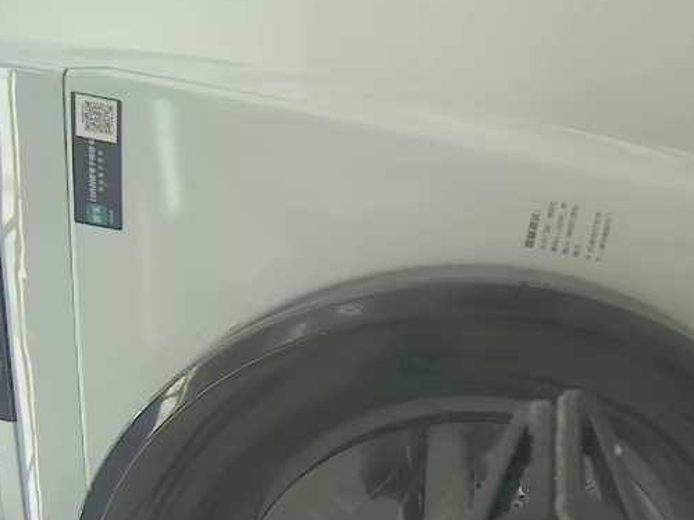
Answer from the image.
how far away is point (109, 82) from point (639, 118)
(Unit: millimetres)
Somewhere around 641 mm.
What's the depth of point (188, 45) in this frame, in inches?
34.4 in, roughly.
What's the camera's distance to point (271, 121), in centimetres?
I'd estimate 34.3 cm.
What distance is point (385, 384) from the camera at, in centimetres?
About 34.6 cm.
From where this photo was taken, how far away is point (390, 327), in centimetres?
It's 32.8 cm away.
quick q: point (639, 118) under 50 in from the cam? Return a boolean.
True
